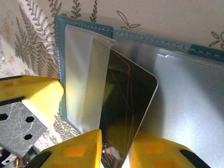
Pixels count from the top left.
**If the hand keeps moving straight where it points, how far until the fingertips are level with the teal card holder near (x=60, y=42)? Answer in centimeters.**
5.2

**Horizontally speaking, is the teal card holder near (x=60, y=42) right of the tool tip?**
No.

